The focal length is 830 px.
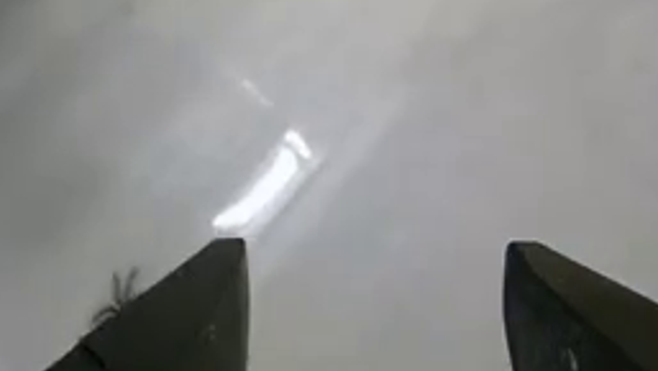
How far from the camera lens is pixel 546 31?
1.258 feet

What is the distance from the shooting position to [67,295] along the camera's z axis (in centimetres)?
31.9

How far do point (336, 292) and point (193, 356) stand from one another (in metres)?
0.281

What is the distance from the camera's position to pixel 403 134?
362 mm

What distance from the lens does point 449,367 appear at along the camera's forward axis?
371mm

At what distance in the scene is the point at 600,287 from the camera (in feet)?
0.300

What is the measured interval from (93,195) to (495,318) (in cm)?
18.4

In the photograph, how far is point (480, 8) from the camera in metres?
0.372

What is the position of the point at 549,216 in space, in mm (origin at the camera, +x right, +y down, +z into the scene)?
(101, 14, 386)

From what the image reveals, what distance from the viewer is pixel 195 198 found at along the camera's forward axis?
0.334m

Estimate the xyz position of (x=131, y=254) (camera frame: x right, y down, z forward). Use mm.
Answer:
(-78, 27, 327)

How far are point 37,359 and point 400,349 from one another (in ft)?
0.491

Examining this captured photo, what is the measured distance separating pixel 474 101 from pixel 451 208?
4.9 cm

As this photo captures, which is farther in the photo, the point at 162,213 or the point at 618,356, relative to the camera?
the point at 162,213

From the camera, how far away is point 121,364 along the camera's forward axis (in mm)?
72

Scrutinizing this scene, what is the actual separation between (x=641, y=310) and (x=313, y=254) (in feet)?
0.881

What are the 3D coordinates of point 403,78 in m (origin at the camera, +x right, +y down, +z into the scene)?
(0.032, -0.047, 0.362)

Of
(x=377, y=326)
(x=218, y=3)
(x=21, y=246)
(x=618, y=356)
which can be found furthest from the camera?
(x=377, y=326)

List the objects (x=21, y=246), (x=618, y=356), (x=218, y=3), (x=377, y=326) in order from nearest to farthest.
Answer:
(x=618, y=356) < (x=21, y=246) < (x=218, y=3) < (x=377, y=326)

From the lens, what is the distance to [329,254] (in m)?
0.352

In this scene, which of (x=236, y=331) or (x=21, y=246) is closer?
(x=236, y=331)

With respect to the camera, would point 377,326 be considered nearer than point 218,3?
No

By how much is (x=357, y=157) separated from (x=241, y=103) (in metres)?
0.055
